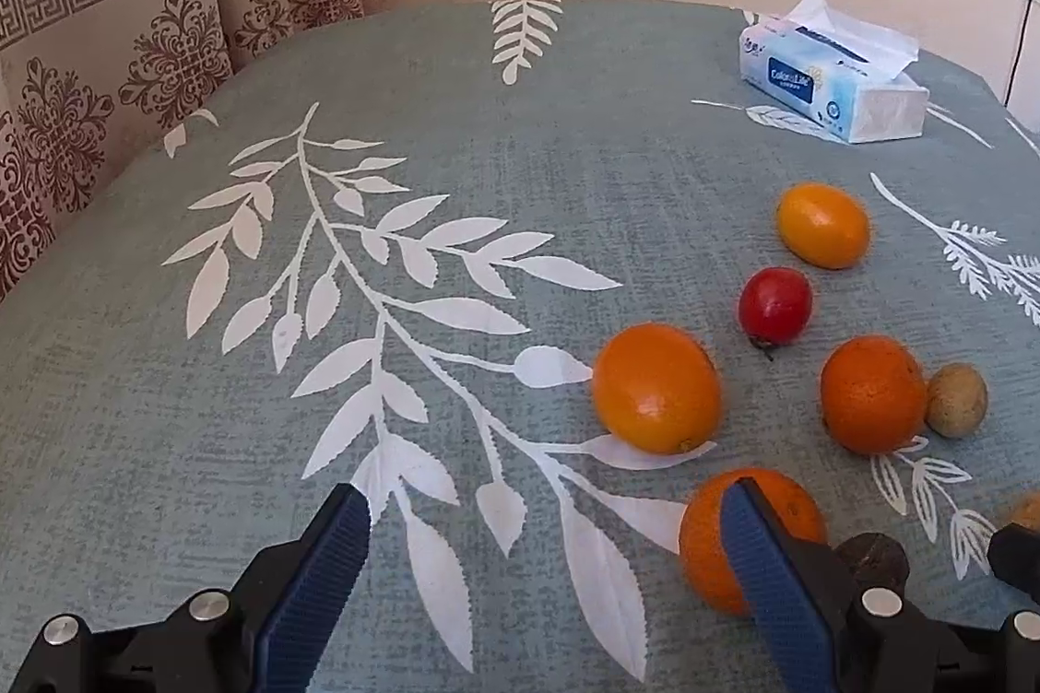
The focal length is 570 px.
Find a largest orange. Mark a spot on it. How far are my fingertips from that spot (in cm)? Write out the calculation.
Where the fingertips would meet: at (543, 487), depth ≈ 13.1 cm
Largest orange: at (655, 385), depth ≈ 15.6 cm
Ahead = object depth - fingertip depth = 15.6 - 13.1 = 2.5 cm
Right of the fingertips ≈ 3.1 cm
Down from the fingertips ≈ -2.2 cm
Distance = √(ahead² + right² + down²) = √(2.5² + 3.1² + (-2.2)²) = 4.5 cm
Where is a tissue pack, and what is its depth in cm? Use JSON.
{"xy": [829, 82], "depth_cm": 31.2}
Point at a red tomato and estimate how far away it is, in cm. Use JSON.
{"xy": [773, 311], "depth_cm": 18.8}
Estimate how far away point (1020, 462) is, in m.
0.155
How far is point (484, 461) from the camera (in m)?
0.169
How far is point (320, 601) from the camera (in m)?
0.084
